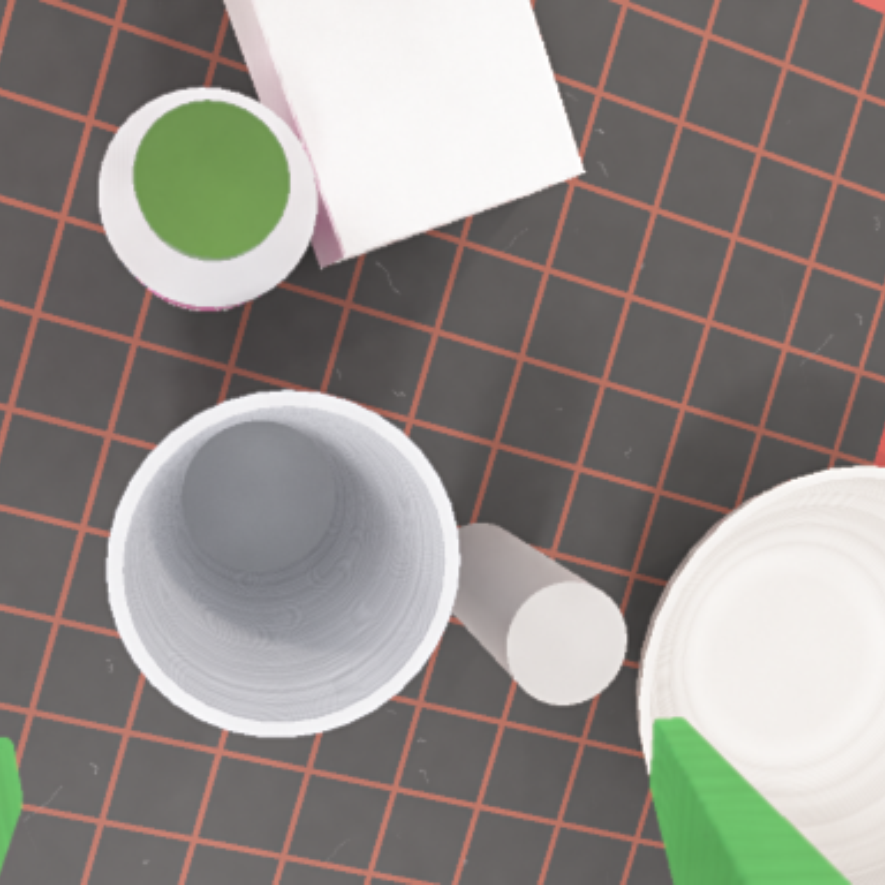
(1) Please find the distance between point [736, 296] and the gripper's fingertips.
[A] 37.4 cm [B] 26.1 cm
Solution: B
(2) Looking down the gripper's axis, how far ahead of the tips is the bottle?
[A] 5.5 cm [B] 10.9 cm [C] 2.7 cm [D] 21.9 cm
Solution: B
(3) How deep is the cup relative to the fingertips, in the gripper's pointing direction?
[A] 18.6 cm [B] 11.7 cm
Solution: A
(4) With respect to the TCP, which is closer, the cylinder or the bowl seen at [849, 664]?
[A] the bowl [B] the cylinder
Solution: B
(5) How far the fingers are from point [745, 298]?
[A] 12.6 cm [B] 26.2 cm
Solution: B
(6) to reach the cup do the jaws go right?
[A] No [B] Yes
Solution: A
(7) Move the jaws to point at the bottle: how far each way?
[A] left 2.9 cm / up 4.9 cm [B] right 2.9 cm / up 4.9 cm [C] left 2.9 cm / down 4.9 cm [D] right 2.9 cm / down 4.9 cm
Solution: A
